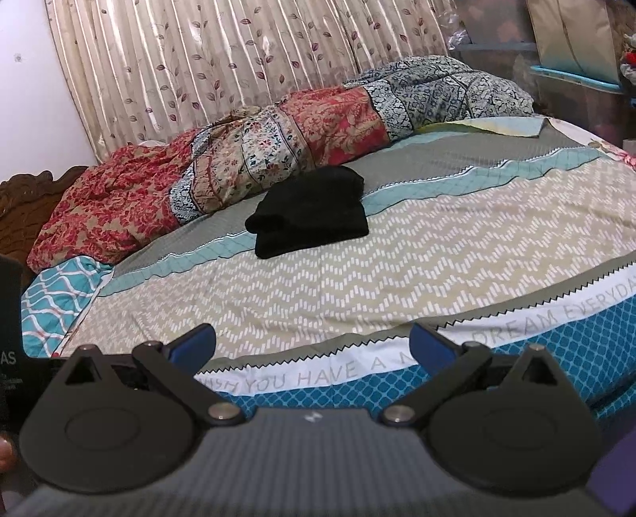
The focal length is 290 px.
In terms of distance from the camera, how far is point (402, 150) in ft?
2.26

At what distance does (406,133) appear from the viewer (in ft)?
2.40

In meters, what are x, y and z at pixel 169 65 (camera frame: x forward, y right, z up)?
(1.081, -0.676, 0.899)

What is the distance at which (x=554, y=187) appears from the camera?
353 millimetres

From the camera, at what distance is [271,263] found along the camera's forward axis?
1.667 feet

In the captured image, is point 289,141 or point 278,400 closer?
point 278,400

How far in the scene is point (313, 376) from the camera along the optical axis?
0.29m

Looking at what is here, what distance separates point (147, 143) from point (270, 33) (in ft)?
2.46

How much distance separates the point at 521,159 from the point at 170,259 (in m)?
0.82

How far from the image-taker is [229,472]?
3.9cm

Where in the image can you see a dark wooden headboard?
[27,210]

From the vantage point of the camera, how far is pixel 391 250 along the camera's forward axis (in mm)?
408

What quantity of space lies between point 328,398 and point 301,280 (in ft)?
0.67

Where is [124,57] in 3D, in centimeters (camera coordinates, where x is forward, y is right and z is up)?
(101.0, -93.2, 98.5)

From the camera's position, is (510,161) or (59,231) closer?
(510,161)

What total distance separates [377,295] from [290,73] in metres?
1.21

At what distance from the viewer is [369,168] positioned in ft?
2.18

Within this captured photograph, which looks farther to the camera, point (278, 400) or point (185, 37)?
point (185, 37)
